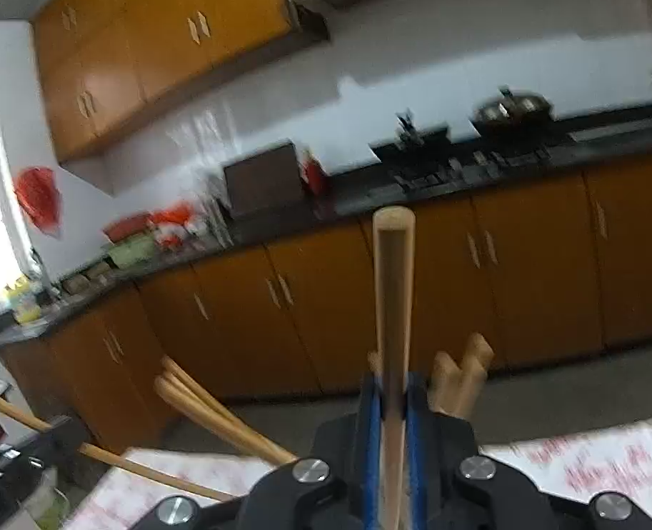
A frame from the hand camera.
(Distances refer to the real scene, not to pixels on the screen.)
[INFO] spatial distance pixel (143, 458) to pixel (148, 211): 2.05 m
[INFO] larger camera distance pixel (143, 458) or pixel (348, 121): Pixel (348, 121)
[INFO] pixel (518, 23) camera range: 1.50 m
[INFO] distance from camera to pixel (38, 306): 1.86 m
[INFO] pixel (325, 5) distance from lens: 1.60 m
